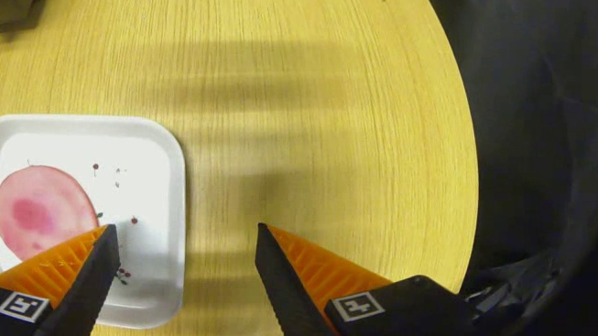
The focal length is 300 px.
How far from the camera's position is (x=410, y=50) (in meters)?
0.238

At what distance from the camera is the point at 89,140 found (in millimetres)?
145

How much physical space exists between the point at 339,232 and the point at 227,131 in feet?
0.342

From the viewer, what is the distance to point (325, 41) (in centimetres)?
20.8

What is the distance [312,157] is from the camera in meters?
0.190

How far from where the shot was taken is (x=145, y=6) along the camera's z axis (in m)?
0.166

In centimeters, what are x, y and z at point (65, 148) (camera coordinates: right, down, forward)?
(-14.1, -0.7, 14.0)

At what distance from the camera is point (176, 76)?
16.8 cm

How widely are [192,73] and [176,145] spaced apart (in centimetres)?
5.9

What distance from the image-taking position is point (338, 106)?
7.92 inches

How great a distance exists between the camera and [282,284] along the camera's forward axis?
0.112m

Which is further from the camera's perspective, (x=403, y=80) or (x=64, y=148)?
(x=403, y=80)

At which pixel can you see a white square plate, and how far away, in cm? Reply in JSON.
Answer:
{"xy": [140, 188], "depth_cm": 15.5}

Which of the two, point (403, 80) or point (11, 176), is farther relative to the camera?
point (403, 80)

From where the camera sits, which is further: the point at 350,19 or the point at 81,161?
the point at 350,19

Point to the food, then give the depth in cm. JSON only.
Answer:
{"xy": [42, 209], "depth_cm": 12.9}

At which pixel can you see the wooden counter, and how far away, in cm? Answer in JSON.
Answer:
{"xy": [296, 79], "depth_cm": 19.4}

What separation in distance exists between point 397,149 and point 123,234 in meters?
0.195

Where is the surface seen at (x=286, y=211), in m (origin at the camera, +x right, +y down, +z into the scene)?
(-0.007, 0.030, 0.181)

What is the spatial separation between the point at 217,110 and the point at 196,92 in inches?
0.77
